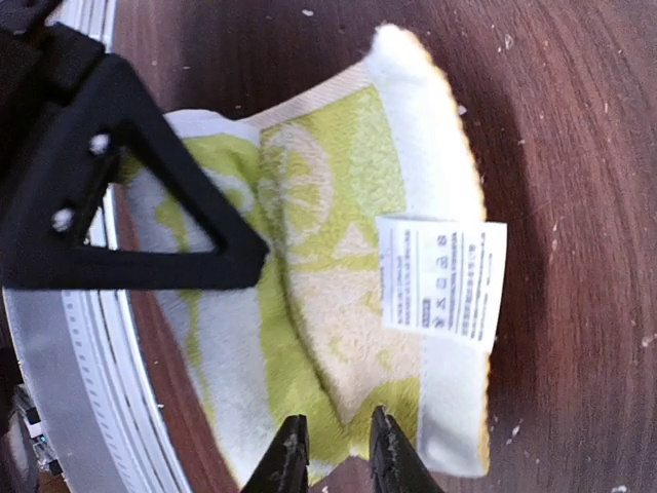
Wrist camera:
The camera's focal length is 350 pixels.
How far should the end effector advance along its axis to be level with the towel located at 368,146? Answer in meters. Approximately 0.04m.
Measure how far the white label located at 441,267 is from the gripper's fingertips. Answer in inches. 2in.
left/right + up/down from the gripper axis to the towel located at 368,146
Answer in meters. Right by 0.01m, then up by 0.07m.
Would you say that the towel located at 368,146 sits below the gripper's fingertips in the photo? No.
